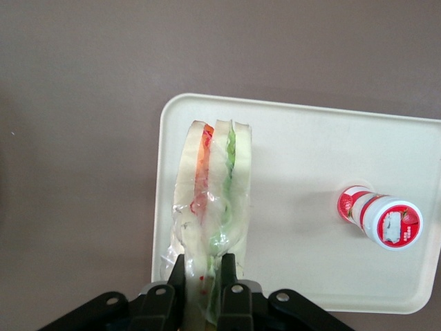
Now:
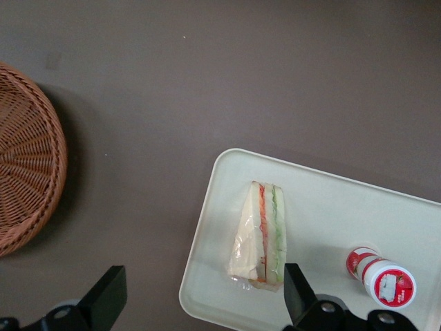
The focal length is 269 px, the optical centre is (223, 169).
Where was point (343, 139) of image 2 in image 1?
[316, 61]
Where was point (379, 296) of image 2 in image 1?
[384, 239]
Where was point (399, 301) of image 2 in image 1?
[406, 239]
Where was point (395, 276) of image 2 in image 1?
[399, 213]
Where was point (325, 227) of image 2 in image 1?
[309, 171]
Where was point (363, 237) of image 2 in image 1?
[352, 174]
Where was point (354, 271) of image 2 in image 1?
[349, 216]
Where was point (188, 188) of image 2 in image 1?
[134, 157]
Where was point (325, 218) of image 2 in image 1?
[307, 161]
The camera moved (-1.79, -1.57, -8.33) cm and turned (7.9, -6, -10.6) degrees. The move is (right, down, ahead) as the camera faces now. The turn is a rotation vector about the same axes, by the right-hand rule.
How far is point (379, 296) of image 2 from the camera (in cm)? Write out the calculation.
In image 1: (384, 239)
Lens distortion: small
With the camera's turn undone = (384, 239) rotated by (-7.9, 6, 10.6) degrees = (414, 323)
Disparity in x = 414 - 379 = 35 px
Pixels from centre = 414 - 223 = 191 px
Depth = (focal length · move right - pixels from centre · move ahead) / disparity = (269 · (-1.79) - 191 · (-8.33)) / 35 = (-481.51 - (-1591.03)) / 35 = 1109.52 / 35 = 31.7 cm
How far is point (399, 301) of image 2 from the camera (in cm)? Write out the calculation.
In image 1: (406, 239)
Lens distortion: small
With the camera's turn undone = (406, 239) rotated by (-7.9, 6, 10.6) degrees = (441, 329)
Disparity in x = 441 - 399 = 42 px
Pixels from centre = 441 - 223 = 218 px
Depth = (focal length · move right - pixels from centre · move ahead) / disparity = (269 · (-1.79) - 218 · (-8.33)) / 42 = (-481.51 - (-1815.94)) / 42 = 1334.43 / 42 = 31.8 cm
